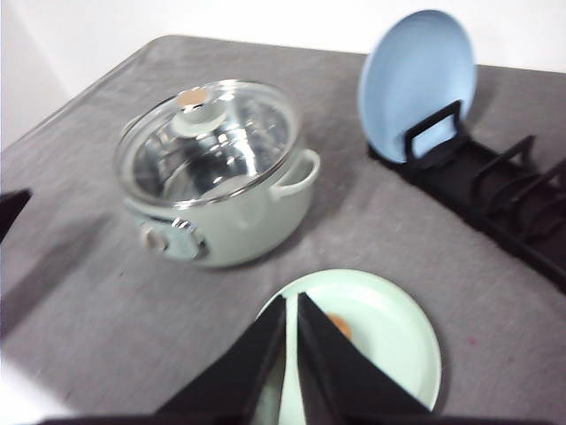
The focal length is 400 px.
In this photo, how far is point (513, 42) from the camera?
2.280 feet

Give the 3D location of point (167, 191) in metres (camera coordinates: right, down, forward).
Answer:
(-0.175, -0.028, 0.570)

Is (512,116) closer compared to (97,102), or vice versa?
(512,116)

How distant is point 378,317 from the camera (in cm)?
44.9

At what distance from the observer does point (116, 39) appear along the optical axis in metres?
1.204

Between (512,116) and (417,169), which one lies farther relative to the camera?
(512,116)

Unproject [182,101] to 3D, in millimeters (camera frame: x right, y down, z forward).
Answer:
(-124, -126, 461)

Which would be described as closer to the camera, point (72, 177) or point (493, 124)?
point (493, 124)

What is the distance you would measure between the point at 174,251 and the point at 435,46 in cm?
44.5

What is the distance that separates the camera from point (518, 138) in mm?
602

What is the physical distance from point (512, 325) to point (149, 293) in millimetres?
433

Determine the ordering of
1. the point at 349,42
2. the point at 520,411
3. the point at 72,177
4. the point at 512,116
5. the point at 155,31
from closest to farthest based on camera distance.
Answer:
the point at 520,411 → the point at 512,116 → the point at 72,177 → the point at 349,42 → the point at 155,31

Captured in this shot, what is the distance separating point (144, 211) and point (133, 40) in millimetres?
922

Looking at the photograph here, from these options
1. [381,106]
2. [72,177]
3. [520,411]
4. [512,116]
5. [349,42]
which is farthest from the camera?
[349,42]

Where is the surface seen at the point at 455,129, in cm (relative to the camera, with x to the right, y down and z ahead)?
(24.3, -12.1, 59.5)

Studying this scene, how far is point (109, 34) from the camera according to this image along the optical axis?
47.41 inches

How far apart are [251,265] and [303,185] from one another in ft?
0.478

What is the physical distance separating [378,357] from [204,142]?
1.243 ft

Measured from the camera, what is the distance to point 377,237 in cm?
52.9

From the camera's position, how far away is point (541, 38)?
66.9 centimetres

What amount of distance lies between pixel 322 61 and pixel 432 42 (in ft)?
1.095

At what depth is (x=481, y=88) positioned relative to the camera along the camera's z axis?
0.696 metres

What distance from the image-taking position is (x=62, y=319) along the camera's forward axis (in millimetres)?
526
